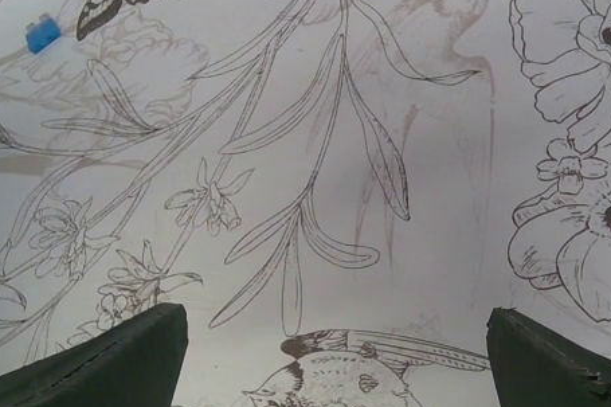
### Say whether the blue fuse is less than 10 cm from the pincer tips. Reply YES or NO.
NO

